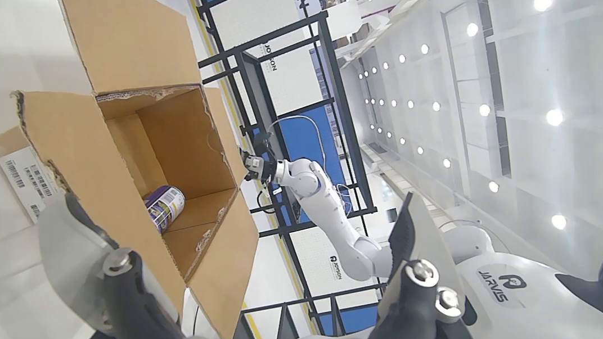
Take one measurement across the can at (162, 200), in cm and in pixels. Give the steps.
Actual size ≈ 6.4 cm
Endpoints: (156, 190), (175, 218)
Apparent size = √((175 - 156)² + (218 - 190)²) = 34 px
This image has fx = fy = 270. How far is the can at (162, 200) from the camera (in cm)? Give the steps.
Depth = focal length · actual size / apparent size = 270 · 6.4 / 34 = 50.8 cm
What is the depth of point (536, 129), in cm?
376.5
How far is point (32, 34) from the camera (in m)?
0.368
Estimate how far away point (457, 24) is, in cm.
425.2
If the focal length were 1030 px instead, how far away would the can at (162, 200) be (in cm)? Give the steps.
Depth = focal length · actual size / apparent size = 1030 · 6.4 / 34 = 193.9 cm
